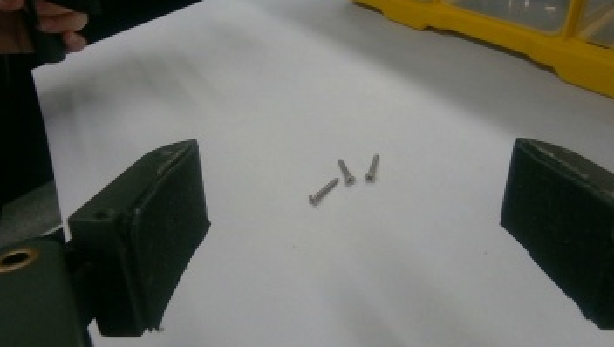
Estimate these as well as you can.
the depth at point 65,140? 36.2 cm
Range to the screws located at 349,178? 24.1 cm
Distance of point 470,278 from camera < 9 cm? no
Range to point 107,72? 44.6 cm
